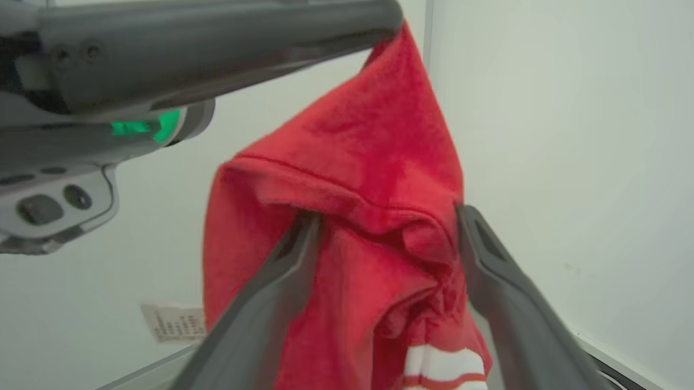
Q1. Work out how far the spot at pixel [558, 262] is from the camera's viewpoint. Report lengths in centimetres.
A1. 58.2cm.

Q2. How far does the camera sit from the spot at pixel [641, 253]? Report lengths in centimetres.
A2. 46.6cm.

Q3. What's the depth of the spot at pixel [502, 31] in this frame? Report lengths in centimetres.
A3. 57.3cm.

Q4. Estimate the true distance between the spot at pixel [584, 316] and the spot at pixel [533, 39]. Report lengths in centimetres.
A4. 49.1cm.

Q5. How much distance separates the camera from the spot at pixel [584, 316]? Report lengths in centimetres.
A5. 56.2cm.

Q6. Does the spot at pixel [512, 94] appear closer to the camera than the spot at pixel [601, 28] in this picture?
A6. No.

Q7. Tell me the distance from the viewpoint to the spot at pixel [533, 39]. Report lengths in centimetres.
A7. 53.1cm.

